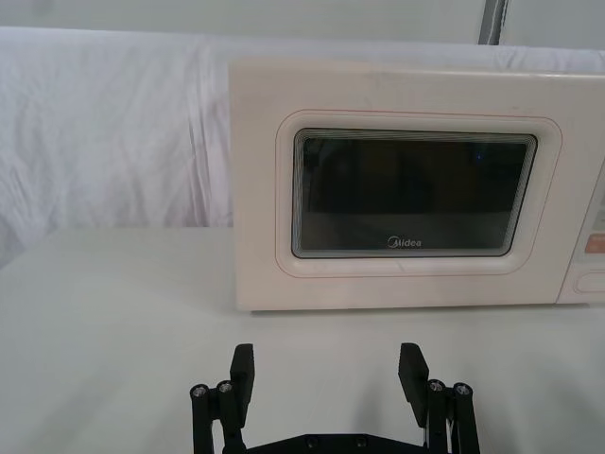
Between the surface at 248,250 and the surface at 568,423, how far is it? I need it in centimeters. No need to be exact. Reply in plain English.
I'd say 29cm.
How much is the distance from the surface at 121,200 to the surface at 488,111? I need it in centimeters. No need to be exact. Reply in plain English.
Around 60cm, point to point.
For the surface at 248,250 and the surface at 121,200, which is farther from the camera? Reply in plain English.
I'd go with the surface at 121,200.
